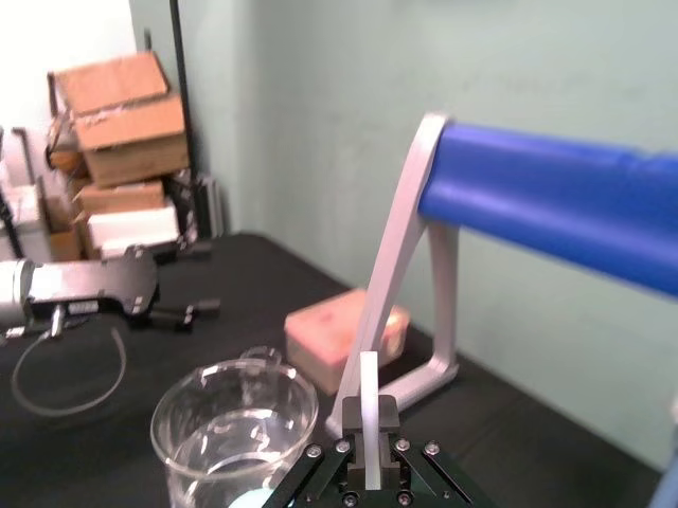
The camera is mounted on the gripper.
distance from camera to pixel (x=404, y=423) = 39 cm
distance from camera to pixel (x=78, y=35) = 208 cm
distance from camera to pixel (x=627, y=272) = 22 cm
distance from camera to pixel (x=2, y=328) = 33 cm
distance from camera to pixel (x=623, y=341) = 60 cm
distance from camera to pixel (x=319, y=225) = 118 cm
